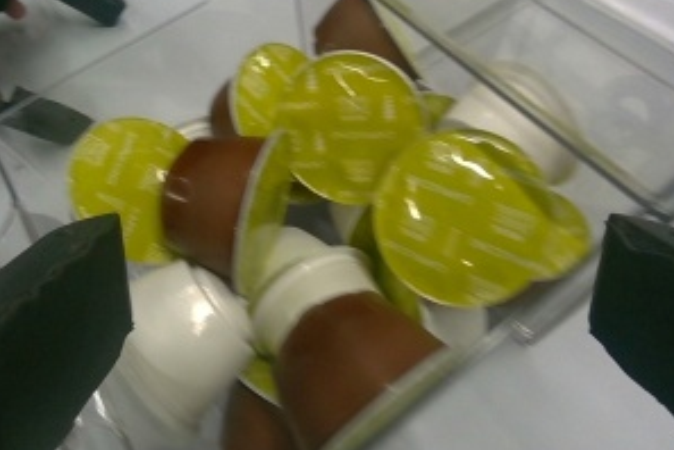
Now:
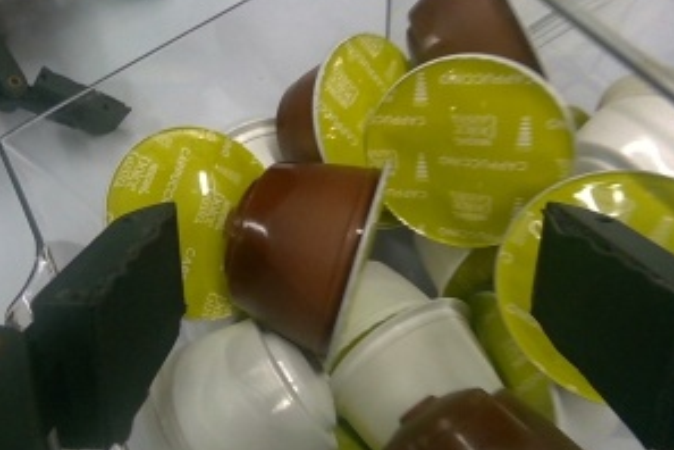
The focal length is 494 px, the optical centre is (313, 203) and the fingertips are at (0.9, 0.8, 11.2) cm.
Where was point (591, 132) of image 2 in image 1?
[454, 112]
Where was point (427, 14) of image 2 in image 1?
[325, 29]
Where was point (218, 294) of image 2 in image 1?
[157, 244]
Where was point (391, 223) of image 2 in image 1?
[307, 196]
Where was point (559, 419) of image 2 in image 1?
[426, 324]
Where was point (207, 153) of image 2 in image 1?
[150, 137]
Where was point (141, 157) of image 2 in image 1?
[96, 139]
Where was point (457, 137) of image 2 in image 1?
[341, 115]
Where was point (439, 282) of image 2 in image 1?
[344, 238]
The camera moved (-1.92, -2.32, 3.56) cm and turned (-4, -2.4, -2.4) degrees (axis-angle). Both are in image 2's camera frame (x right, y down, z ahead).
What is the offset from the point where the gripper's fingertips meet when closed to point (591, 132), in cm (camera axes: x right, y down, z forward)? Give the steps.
Same point in image 1: (454, 112)
Lens distortion: small
Corrected for the turn = (454, 112) rotated by (4, 2.4, 2.4) degrees = (484, 81)
Disparity in x = 484 − 591 = -107 px
Pixels from centre = 484 − 313 = 171 px
Depth = (focal length × move right − pixels from centre × move ahead) / disparity = (494 × (-1.92) − 171 × 3.56) / (-107) = (-948.48 − 608.76) / (-107) = -1557.24 / (-107) = 14.6 cm
Right of the camera = (x − centre x) × depth / focal length = (591 − 313) × 14.6 / 494 = 8.2 cm
Down from the camera = (y − centre y) × depth / focal length = (132 − 203) × 14.6 / 494 = -2.1 cm
From the fingertips = (right, down, depth) − fingertips = (8.2, -2.1, 14.6) − (0.9, 0.8, 11.2) = (7.3, -2.9, 3.4) cm
Between the fingers? no
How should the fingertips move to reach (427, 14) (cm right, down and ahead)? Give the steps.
Same point in image 1: (325, 29)
Lens distortion: small
Corrected for the turn = (325, 29) rotated by (4, 2.4, 2.4) degrees = (355, -10)
Disparity in x = 355 − 427 = -72 px
Pixels from centre = 355 − 313 = 42 px
Depth = (focal length × move right − pixels from centre × move ahead) / disparity = (494 × (-1.92) − 42 × 3.56) / (-72) = (-948.48 − 149.52) / (-72) = -1098 / (-72) = 15.2 cm
Right of the camera = (x − centre x) × depth / focal length = (427 − 313) × 15.2 / 494 = 3.5 cm
Down from the camera = (y − centre y) × depth / focal length = (14 − 203) × 15.2 / 494 = -5.8 cm
From the fingertips = (right, down, depth) − fingertips = (3.5, -5.8, 15.2) − (0.9, 0.8, 11.2) = (2.6, -6.6, 4.0) cm
Between the fingers? no
